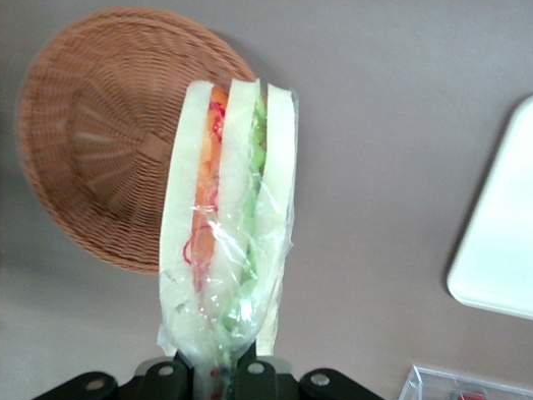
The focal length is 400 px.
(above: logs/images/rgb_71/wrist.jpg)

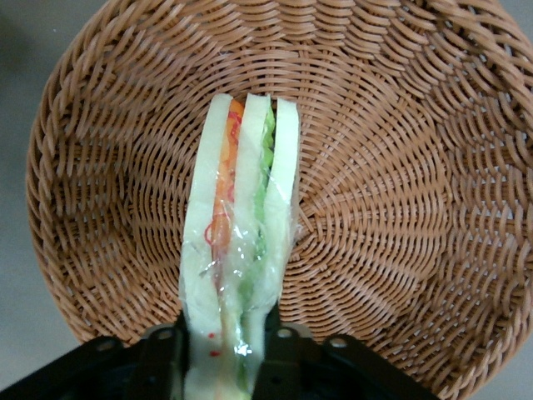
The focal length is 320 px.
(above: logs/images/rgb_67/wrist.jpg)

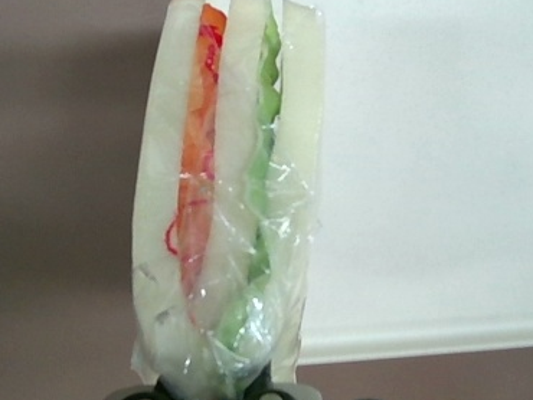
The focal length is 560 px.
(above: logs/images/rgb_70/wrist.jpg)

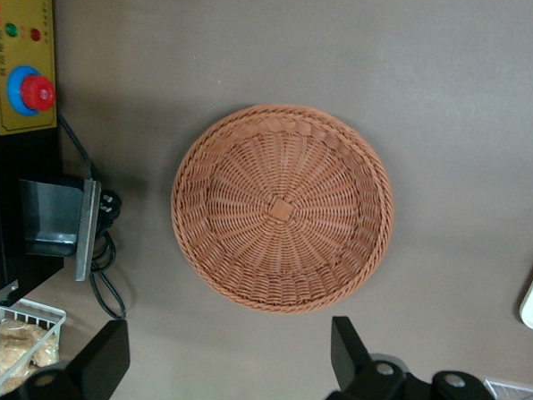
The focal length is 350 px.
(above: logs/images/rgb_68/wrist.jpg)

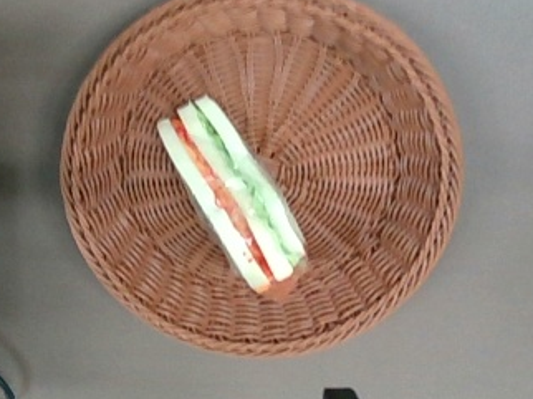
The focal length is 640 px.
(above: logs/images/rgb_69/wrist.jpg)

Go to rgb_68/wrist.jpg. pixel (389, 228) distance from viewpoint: 44.3 centimeters
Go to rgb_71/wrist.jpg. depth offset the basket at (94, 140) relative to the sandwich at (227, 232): 34.8 centimeters
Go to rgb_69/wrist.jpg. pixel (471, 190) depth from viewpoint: 53.5 centimeters
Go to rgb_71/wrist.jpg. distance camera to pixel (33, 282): 56.6 centimeters
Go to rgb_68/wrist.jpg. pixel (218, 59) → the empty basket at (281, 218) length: 22.9 centimeters
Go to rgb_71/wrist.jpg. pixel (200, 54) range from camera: 41.5 centimeters
